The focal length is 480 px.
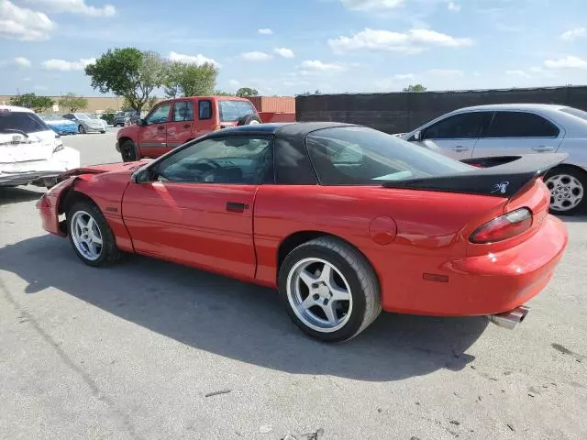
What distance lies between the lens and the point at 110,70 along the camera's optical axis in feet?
202

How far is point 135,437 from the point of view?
225 centimetres

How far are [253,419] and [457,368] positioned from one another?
1.19 metres

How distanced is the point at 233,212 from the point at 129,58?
2539 inches

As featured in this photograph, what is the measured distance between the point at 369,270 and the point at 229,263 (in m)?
1.13

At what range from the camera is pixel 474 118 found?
268 inches

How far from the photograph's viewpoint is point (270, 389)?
2.60m

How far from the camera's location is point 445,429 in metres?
2.23

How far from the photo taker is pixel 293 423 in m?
2.32

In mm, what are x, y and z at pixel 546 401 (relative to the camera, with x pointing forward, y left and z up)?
(2418, -1263, -906)

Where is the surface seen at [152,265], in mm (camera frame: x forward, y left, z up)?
(4637, 1350, -435)

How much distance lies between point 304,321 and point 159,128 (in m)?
9.26

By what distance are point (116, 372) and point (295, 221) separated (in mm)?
1383

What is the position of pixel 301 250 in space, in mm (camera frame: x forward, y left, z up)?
(3002, -48, -191)

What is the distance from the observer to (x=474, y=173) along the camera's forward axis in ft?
8.86

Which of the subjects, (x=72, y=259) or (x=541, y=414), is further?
(x=72, y=259)

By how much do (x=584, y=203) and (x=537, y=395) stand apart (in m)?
4.67

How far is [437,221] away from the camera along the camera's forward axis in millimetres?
2582

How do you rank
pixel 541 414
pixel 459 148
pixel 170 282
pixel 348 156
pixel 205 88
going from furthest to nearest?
pixel 205 88
pixel 459 148
pixel 170 282
pixel 348 156
pixel 541 414

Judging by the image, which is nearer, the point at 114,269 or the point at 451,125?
the point at 114,269

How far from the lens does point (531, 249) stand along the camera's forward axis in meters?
2.72

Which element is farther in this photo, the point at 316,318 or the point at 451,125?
the point at 451,125

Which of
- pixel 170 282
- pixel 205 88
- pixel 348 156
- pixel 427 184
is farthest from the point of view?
pixel 205 88
